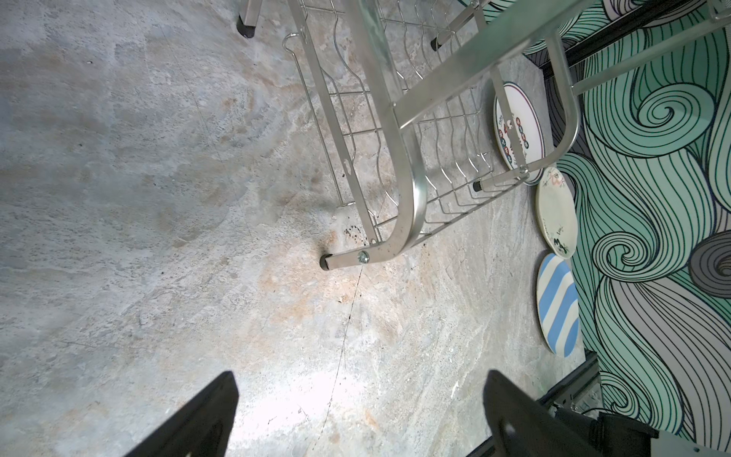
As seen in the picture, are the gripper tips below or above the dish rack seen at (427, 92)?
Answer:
In the picture, the gripper tips are below the dish rack seen at (427, 92).
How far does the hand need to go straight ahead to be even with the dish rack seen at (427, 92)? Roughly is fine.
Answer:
The forward offset of the dish rack seen at (427, 92) from the gripper's fingertips along the gripper's pointing direction is 7 cm.
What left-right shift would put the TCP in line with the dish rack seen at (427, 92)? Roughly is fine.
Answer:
In the left-right direction, the dish rack seen at (427, 92) is displaced from the claw by 3 cm to the right.
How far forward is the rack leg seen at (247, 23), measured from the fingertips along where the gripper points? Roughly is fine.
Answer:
Measured along the approach axis, the fingertips are short of the rack leg seen at (247, 23) by 23 cm.
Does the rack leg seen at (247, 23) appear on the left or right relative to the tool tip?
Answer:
The side of the gripper that the rack leg seen at (247, 23) is on is the left.
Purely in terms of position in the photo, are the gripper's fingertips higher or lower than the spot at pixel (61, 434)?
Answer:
In the photo, the gripper's fingertips appear higher than the spot at pixel (61, 434).
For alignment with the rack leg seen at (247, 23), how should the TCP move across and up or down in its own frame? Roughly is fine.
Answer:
In the end effector's frame, pointing the fingers straight at the rack leg seen at (247, 23) calls for a shift of 10 cm to the left and 14 cm up.
